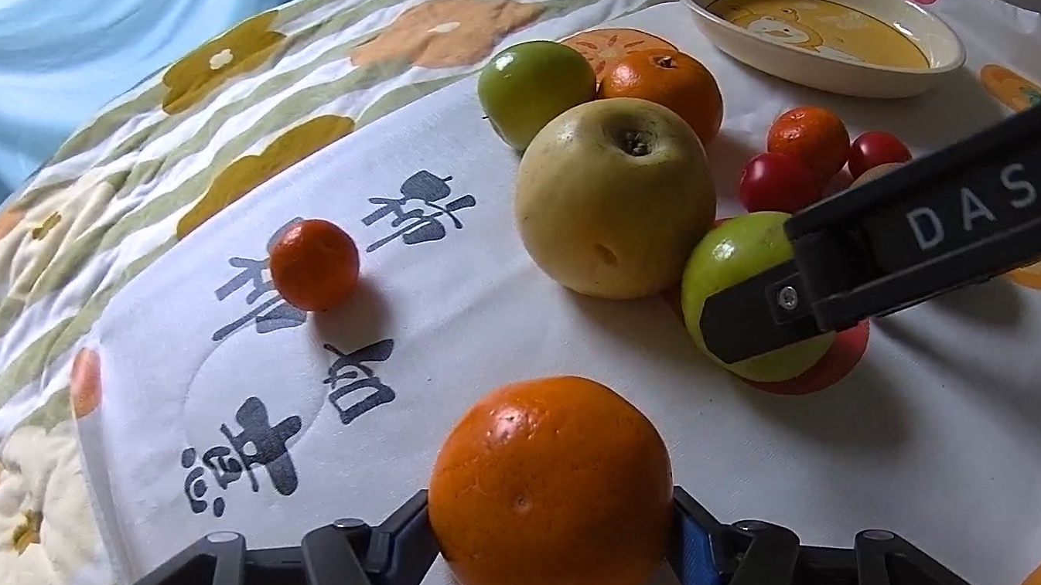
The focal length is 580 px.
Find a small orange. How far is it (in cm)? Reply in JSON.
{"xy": [550, 488], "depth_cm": 11.4}
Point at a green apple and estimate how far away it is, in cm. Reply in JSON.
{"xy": [528, 83], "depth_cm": 23.1}
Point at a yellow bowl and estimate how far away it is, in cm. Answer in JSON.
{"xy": [816, 56], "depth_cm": 24.5}
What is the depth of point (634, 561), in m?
0.119
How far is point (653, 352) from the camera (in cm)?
19.8
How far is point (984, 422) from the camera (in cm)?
16.7
